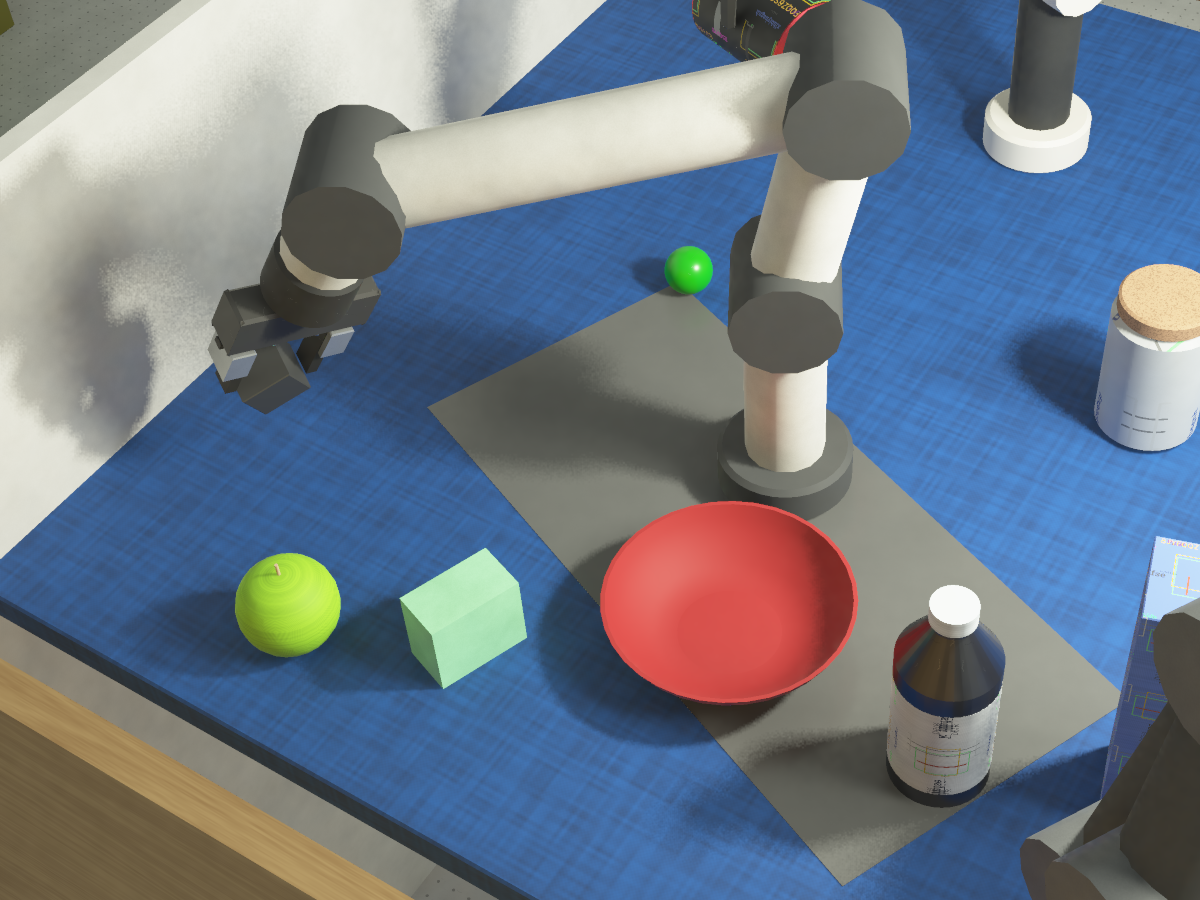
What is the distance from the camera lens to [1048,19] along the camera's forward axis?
5.167ft

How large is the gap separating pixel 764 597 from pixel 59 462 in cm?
54.5

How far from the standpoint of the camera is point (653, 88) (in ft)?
3.89

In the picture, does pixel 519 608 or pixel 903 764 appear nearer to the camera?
pixel 903 764

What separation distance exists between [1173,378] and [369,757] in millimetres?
629

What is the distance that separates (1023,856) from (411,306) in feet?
2.58

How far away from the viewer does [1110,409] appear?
142.9 cm

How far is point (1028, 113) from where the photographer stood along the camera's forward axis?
1.65m

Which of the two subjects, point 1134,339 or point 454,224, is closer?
point 1134,339

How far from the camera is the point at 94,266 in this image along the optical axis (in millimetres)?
1414

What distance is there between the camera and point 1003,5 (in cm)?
184.6

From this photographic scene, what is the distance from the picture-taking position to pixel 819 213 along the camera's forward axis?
4.015ft

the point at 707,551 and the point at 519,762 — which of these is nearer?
the point at 519,762

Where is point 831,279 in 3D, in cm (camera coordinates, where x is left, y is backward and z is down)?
(-15.4, -128.0, -11.4)

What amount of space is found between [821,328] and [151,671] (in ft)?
1.74

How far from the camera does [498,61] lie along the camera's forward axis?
177.3 cm

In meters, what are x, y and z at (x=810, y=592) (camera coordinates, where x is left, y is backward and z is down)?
(-0.148, -1.352, 0.100)
